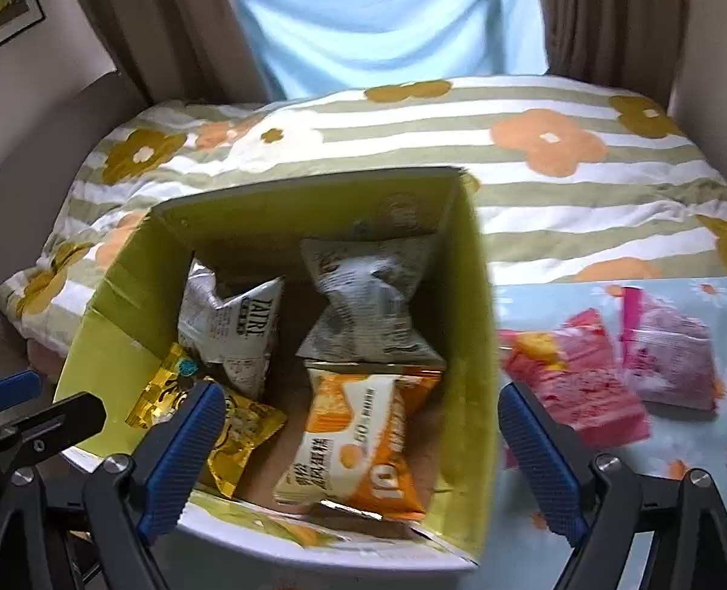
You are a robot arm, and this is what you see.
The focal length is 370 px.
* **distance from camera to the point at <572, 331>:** 20.4 cm
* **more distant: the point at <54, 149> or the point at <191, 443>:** the point at <54, 149>
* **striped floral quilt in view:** yep
